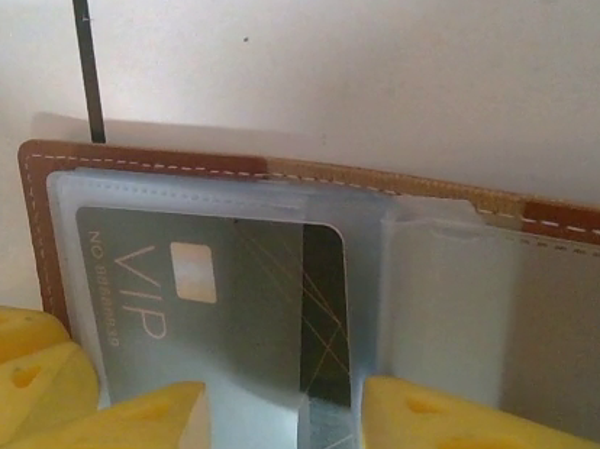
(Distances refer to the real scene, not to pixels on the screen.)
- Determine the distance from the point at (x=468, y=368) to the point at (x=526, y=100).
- 42 millimetres
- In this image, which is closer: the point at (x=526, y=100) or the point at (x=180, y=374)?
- The point at (x=526, y=100)
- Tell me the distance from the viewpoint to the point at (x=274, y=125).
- 98 millimetres
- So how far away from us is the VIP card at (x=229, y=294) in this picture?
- 100 millimetres
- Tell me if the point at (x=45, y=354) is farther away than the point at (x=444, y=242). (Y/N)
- Y
